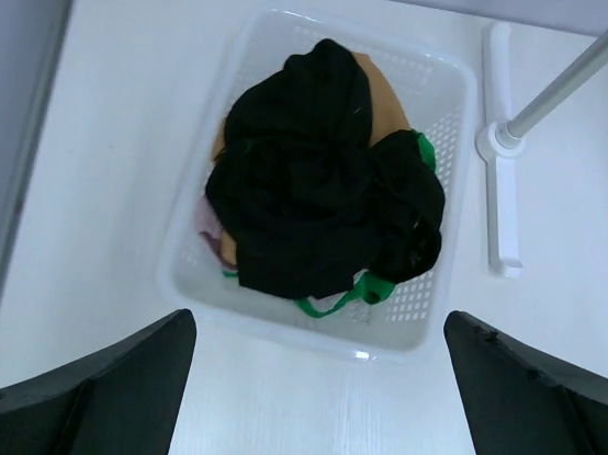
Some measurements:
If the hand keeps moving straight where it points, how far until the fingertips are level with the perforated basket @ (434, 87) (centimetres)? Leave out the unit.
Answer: 39.8
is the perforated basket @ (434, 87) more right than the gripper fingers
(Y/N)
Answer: Y
